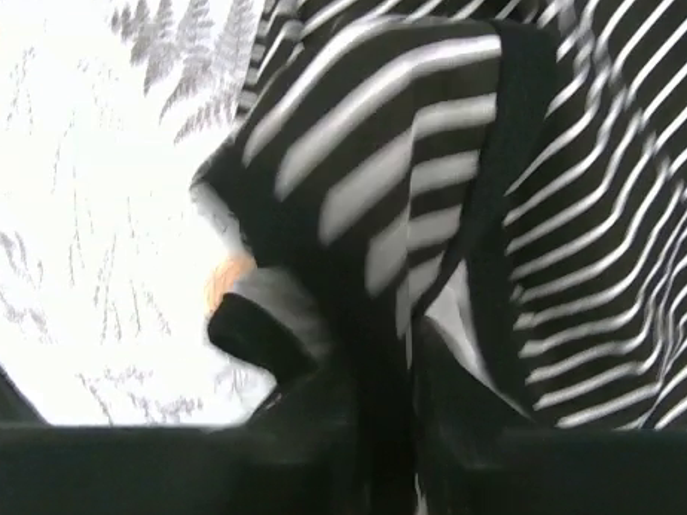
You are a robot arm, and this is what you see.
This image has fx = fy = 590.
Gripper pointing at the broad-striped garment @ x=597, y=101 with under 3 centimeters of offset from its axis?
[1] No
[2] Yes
1
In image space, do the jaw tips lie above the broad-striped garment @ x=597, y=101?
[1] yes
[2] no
2
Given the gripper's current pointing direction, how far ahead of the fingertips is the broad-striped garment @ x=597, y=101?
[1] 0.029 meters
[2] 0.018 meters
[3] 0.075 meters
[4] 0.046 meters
3
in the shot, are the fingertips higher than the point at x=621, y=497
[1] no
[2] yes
2
